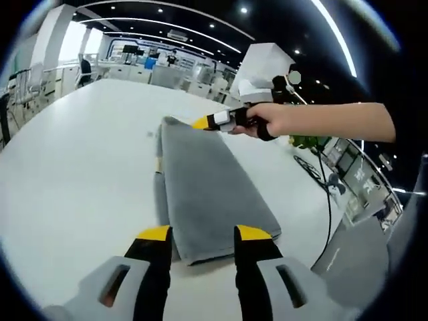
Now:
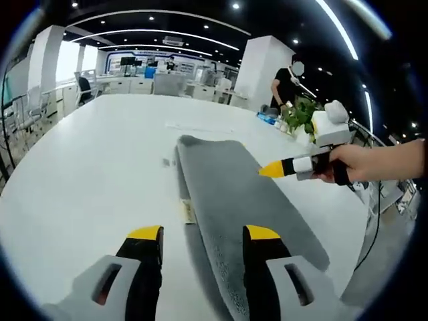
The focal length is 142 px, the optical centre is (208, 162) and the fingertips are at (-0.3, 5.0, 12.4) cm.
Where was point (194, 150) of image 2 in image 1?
[176, 131]
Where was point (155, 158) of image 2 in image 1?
[141, 137]
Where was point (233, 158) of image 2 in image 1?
[210, 146]
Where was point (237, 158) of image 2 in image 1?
[213, 147]
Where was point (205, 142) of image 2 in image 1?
[185, 124]
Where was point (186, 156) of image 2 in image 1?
[167, 133]
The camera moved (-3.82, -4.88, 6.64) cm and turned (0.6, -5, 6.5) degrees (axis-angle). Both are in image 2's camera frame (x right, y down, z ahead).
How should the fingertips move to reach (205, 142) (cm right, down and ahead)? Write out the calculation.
Match in image 1: (185, 124)
Lens distortion: too large to triangulate
Estimated depth: about 33.6 cm
Right of the camera: about -0.8 cm
Down from the camera: about -5.0 cm
Offset = (right, down, depth) - fingertips = (-0.8, -5.0, 33.6) - (-0.3, 5.0, 12.4) = (-0.5, -10.0, 21.2) cm
Between the fingers? no
